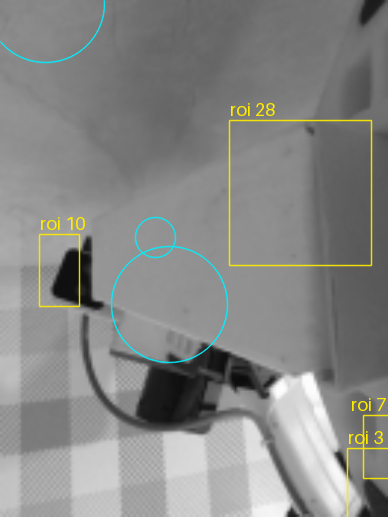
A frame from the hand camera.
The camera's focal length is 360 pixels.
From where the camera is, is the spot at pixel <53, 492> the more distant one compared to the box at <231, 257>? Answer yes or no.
Yes.

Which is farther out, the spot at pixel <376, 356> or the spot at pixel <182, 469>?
The spot at pixel <182, 469>.

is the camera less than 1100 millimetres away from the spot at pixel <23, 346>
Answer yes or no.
Yes.

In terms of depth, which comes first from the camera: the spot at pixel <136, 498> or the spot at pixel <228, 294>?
The spot at pixel <228, 294>.

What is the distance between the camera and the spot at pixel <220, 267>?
Roughly 80 millimetres.

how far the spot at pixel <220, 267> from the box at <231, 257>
Roughly 5 millimetres.

